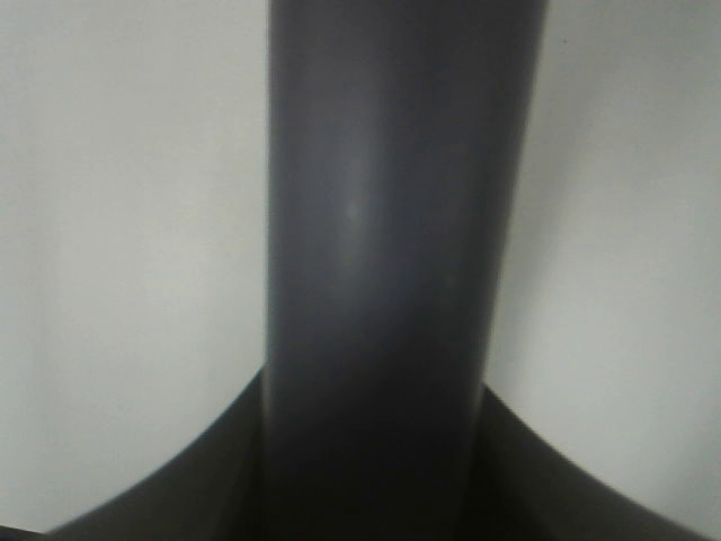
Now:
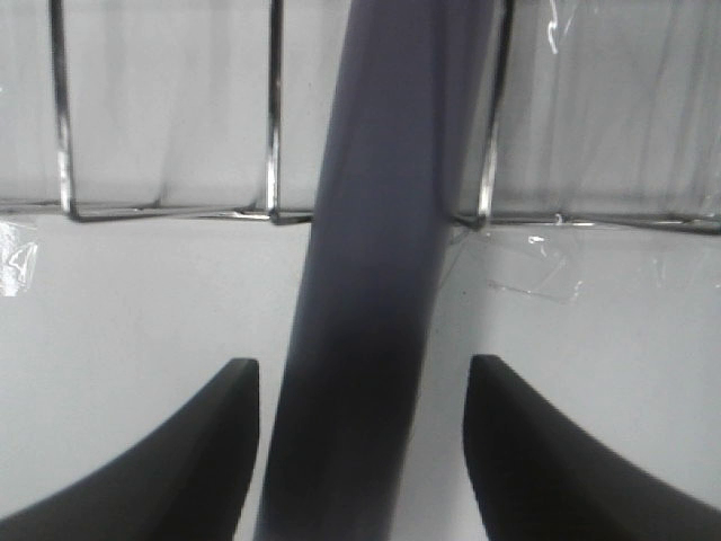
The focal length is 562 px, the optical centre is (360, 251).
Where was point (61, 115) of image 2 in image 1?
out of view
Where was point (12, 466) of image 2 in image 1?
out of view
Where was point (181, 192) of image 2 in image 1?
out of view
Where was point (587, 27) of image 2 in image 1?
out of view
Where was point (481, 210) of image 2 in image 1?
out of view
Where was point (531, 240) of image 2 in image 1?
out of view
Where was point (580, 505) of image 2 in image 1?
on the gripper
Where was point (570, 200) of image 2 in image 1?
out of view
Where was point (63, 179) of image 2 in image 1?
out of view
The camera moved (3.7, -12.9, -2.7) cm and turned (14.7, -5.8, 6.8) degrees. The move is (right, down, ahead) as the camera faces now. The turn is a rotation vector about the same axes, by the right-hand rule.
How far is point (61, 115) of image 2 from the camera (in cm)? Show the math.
Match in image 1: out of view, so can't triangulate
Depth ≈ 21.4 cm
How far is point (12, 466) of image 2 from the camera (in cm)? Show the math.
Match in image 1: out of view, so can't triangulate
Depth ≈ 24.4 cm
